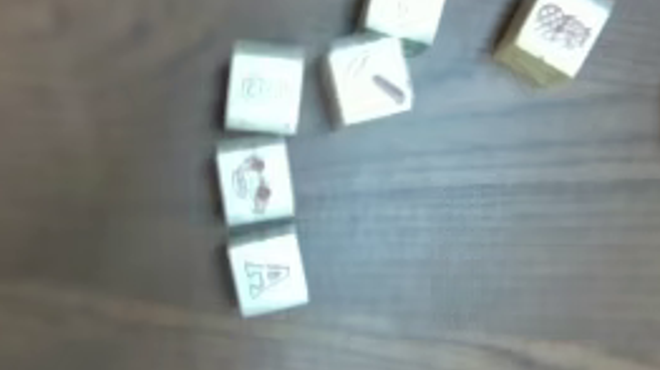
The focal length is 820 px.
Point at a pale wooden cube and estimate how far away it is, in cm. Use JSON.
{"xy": [552, 33], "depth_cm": 33.8}
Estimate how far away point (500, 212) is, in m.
0.378
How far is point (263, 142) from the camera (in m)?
0.341
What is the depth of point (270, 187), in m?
0.343
